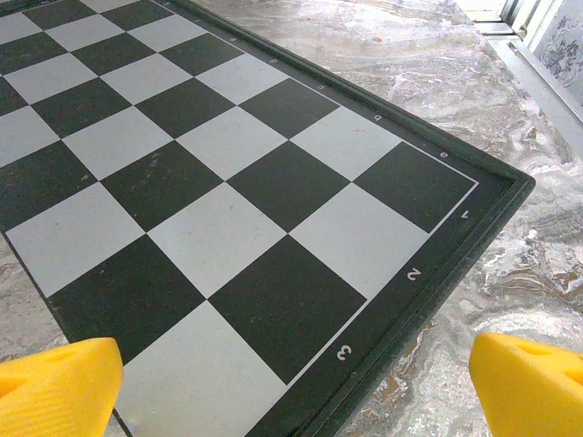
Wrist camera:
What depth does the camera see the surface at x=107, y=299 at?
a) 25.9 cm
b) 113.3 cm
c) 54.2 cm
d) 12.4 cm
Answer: d)
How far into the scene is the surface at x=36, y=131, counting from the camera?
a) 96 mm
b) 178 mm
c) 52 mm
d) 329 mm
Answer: b)
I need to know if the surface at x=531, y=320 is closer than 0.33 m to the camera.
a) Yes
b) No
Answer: a)
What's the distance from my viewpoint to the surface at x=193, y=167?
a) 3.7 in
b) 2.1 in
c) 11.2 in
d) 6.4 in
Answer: d)
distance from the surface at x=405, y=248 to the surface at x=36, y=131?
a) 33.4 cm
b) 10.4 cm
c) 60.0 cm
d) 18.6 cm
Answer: d)
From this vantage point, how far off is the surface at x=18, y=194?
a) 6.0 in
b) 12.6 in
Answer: a)
